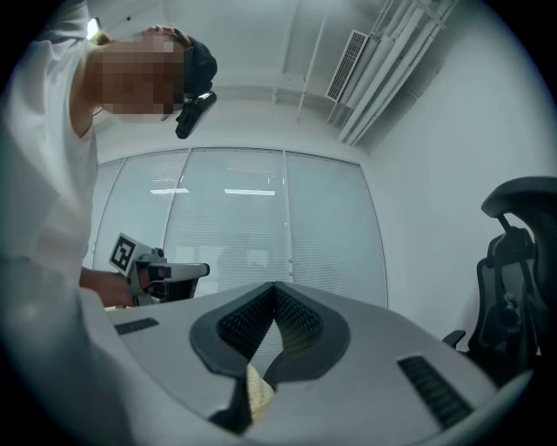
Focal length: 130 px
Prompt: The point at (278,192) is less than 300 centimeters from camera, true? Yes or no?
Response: Yes.

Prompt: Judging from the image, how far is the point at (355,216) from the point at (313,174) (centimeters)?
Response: Approx. 64.8 centimeters.

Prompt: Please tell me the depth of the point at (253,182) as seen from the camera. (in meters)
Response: Approx. 1.247 meters.

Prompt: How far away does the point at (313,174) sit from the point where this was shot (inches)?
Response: Approx. 55.0 inches.

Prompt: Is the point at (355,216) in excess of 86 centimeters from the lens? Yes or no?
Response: Yes.

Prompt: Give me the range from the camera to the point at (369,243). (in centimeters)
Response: Approx. 122.3 centimeters.

